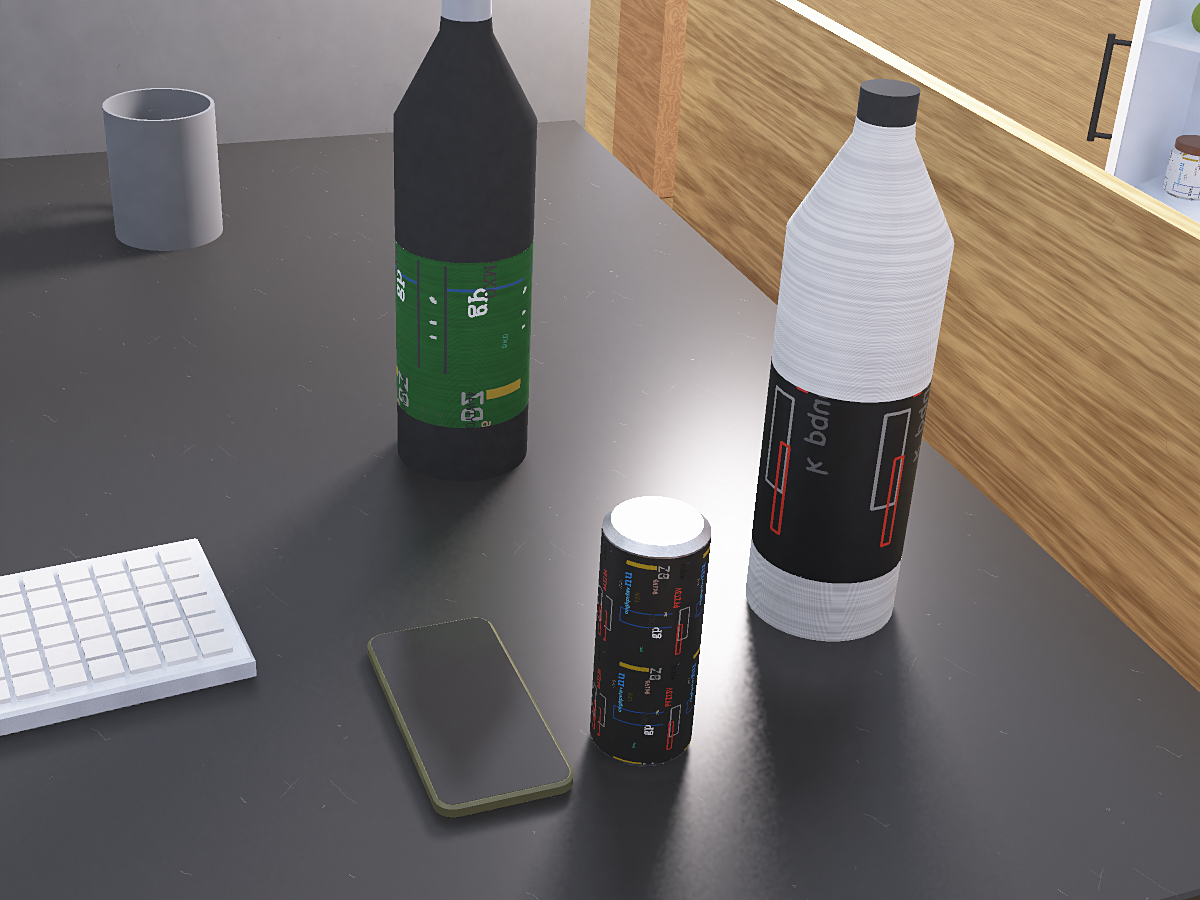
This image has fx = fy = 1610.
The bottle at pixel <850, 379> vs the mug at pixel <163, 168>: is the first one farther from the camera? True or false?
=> False.
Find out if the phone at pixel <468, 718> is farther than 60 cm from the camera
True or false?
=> True.
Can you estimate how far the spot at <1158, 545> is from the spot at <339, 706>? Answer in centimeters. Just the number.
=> 59.7
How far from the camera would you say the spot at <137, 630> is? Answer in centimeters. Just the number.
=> 87.3
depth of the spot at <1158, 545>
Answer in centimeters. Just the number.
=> 112.3
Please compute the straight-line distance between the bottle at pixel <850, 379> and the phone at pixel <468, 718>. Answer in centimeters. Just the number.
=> 26.6
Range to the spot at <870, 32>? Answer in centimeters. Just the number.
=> 487.1
